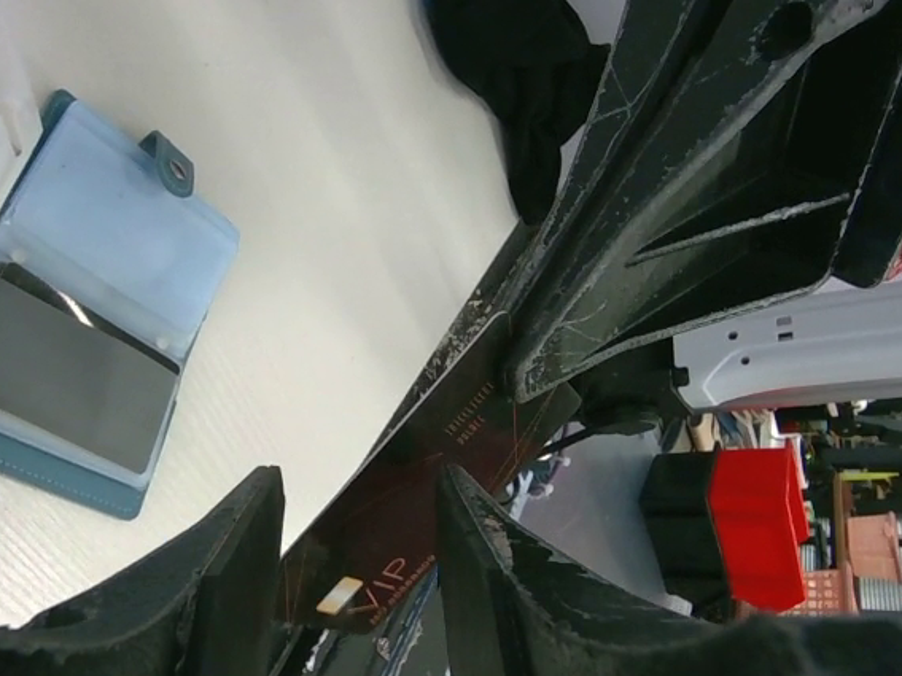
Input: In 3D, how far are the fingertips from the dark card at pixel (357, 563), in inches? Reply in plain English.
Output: 1.0 inches, roughly.
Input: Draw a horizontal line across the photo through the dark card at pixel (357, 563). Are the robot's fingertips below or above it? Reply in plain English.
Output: The robot's fingertips appear above the dark card at pixel (357, 563) in the photo.
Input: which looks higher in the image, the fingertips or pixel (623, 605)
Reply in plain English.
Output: The fingertips are higher in the image.
